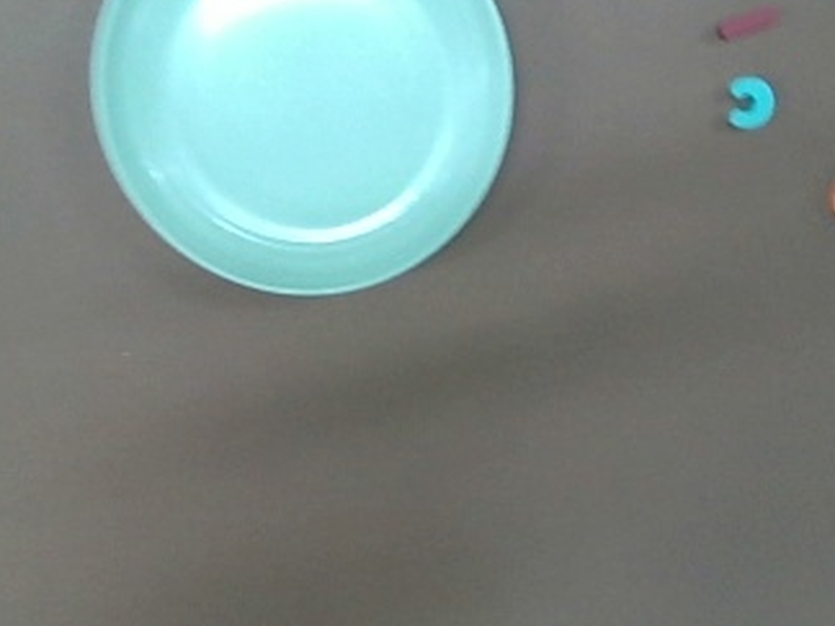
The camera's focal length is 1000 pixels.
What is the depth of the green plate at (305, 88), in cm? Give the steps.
Real size ≈ 19.8 cm
Opposite edges: (94, 82), (511, 82)
Apparent size = 511 − 94 = 417 px
Depth = focal length × real size ÷ apparent size = 1000 × 19.8 ÷ 417 = 47.5 cm
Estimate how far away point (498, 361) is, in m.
0.538
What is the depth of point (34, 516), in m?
0.559
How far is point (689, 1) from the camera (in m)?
0.488
